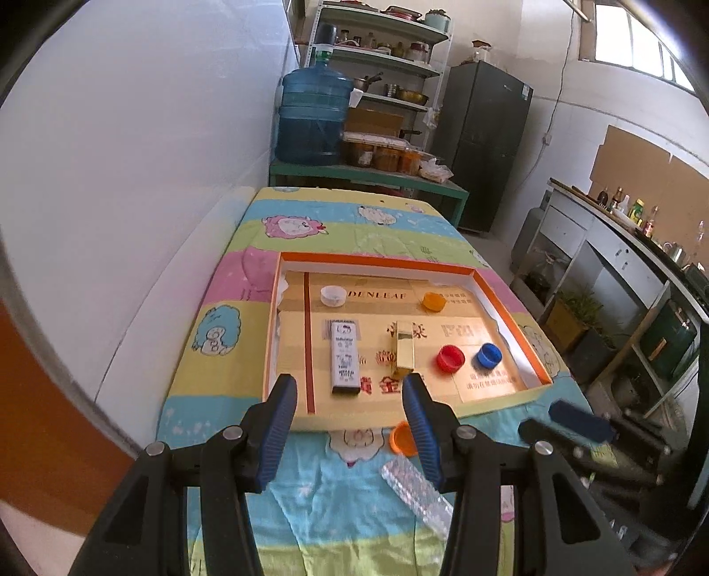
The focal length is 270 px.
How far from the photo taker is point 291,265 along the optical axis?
35.5 cm

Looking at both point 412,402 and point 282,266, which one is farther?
point 282,266

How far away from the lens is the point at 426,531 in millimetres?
149

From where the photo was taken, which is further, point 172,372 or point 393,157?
point 393,157

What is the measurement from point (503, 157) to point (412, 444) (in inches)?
91.04

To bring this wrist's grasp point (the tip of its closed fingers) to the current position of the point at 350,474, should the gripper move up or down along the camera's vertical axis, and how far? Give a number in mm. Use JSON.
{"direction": "down", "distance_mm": 91}

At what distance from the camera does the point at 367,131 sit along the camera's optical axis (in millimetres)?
948

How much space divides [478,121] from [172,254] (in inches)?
84.36

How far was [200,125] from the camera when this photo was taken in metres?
0.22

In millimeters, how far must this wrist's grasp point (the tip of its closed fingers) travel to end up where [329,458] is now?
98

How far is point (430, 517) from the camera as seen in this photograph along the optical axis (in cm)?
14.7

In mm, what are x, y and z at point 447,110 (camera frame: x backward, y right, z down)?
(-1633, 764, -1578)

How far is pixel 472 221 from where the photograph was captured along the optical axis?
82.06 inches

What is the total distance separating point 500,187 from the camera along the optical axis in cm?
187.9

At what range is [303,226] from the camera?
1.615ft

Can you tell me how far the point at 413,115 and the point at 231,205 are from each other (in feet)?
7.00

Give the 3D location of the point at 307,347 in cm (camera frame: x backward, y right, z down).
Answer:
(-26.7, -4.3, 3.8)

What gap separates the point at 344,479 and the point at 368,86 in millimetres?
2253

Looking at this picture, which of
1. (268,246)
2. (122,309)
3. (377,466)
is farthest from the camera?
(268,246)

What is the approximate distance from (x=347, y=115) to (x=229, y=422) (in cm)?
106.9

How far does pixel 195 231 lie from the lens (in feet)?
0.91

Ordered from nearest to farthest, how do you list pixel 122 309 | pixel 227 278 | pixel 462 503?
1. pixel 462 503
2. pixel 122 309
3. pixel 227 278

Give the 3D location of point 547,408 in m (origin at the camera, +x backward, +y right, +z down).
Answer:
(-0.249, 0.236, 0.120)

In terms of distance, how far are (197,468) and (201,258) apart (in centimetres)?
30.4

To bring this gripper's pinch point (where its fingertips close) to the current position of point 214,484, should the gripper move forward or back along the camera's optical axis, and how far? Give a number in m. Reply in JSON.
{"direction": "back", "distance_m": 0.078}

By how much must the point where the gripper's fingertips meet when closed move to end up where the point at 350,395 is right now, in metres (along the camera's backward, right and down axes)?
(-0.106, -0.001, 0.042)
